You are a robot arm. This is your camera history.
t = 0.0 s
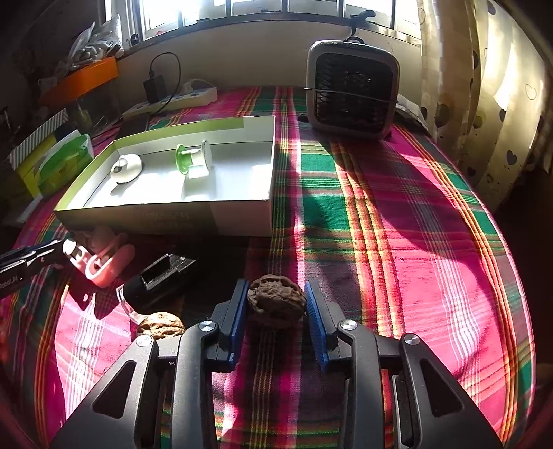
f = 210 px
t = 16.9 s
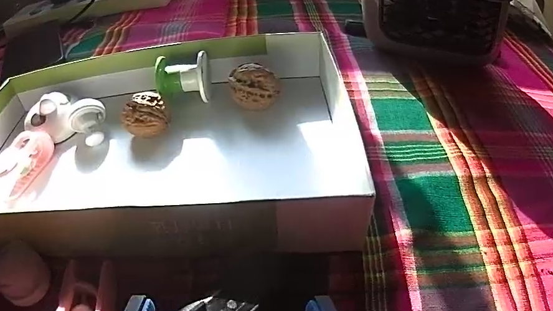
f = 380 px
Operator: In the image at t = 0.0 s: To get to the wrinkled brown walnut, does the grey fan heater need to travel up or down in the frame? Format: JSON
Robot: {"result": "down"}
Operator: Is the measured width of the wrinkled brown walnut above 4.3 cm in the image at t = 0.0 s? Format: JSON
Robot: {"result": false}
